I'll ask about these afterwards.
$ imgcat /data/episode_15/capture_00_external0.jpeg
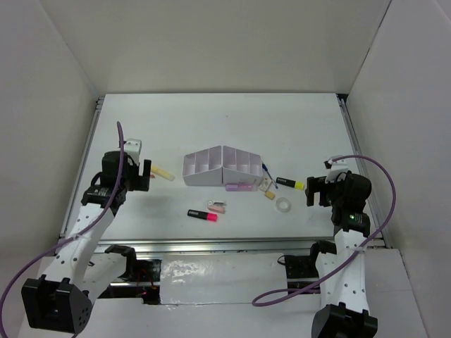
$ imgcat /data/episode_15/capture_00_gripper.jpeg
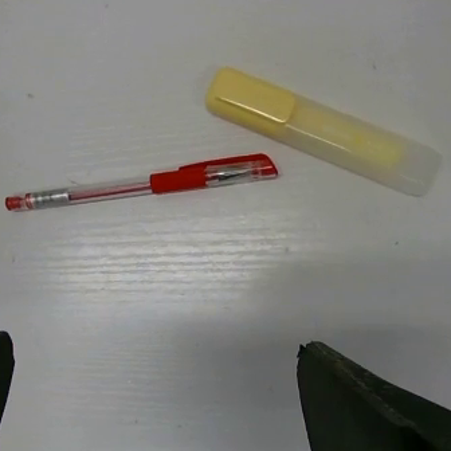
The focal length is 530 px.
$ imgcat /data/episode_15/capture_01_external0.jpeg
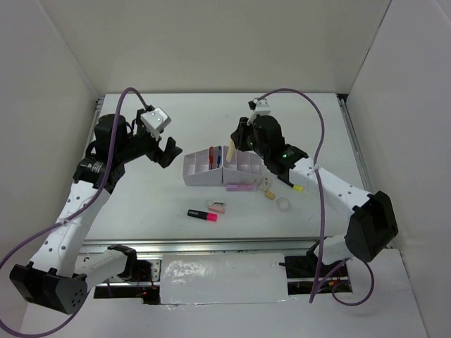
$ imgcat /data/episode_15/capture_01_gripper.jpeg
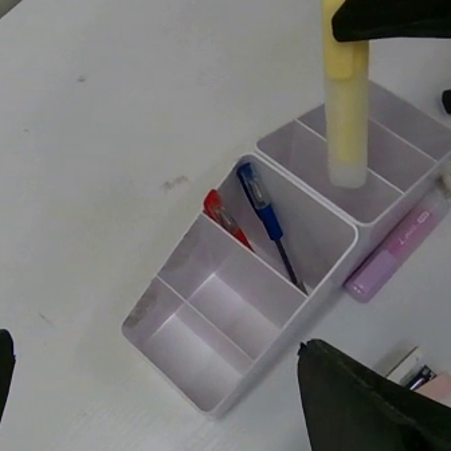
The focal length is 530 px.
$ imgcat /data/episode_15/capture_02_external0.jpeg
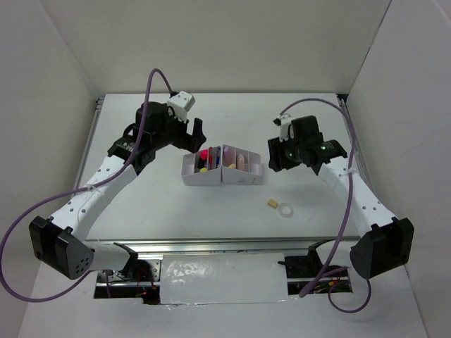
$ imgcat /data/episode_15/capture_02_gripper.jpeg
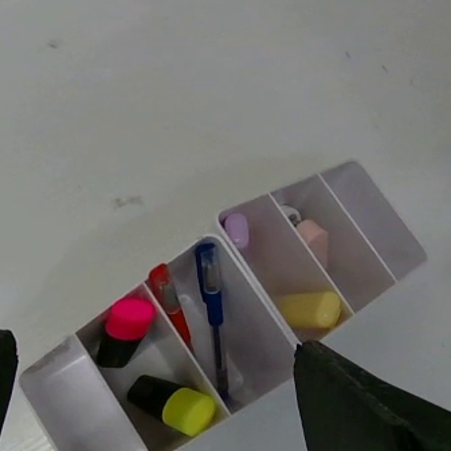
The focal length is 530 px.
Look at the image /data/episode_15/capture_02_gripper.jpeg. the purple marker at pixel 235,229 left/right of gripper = right
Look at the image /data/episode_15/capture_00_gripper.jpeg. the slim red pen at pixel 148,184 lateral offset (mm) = left: 9
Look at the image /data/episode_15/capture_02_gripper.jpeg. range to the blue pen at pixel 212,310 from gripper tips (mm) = 193
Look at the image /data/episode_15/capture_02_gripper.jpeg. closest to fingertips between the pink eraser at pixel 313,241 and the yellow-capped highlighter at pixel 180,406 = yellow-capped highlighter
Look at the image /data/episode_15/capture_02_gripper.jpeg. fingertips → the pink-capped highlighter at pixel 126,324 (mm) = 169
